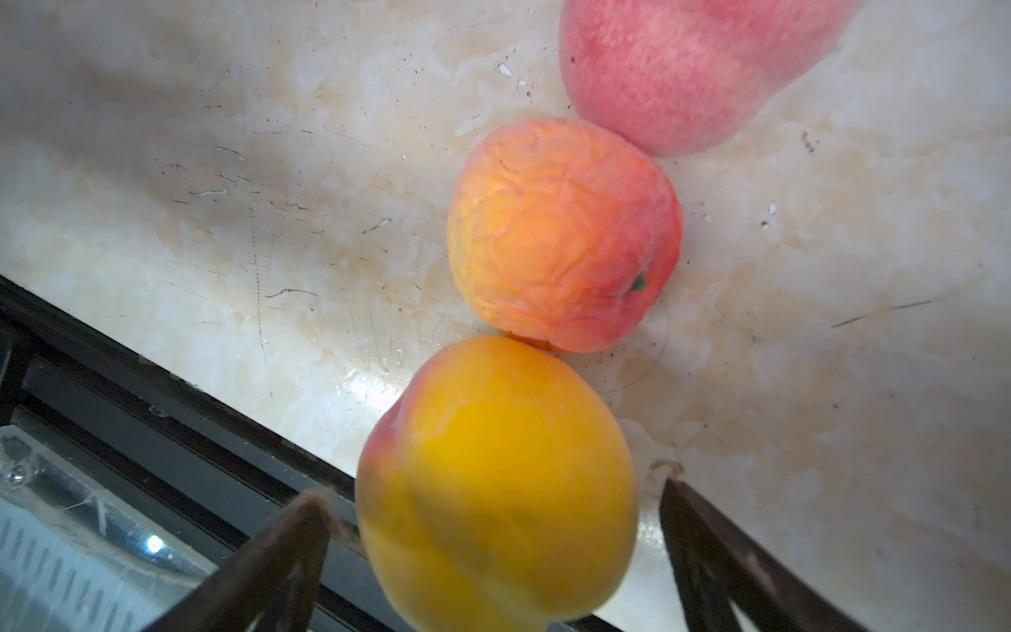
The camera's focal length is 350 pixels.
> Width of the wrinkled orange peach located at (564, 235) please. (in m)
0.071
> Distance of the wrinkled orange peach located at (564, 235) relative to the yellow peach located at (493, 437), in m?
0.050
> What is the depth value of the wrinkled orange peach located at (564, 235), in m?
0.091
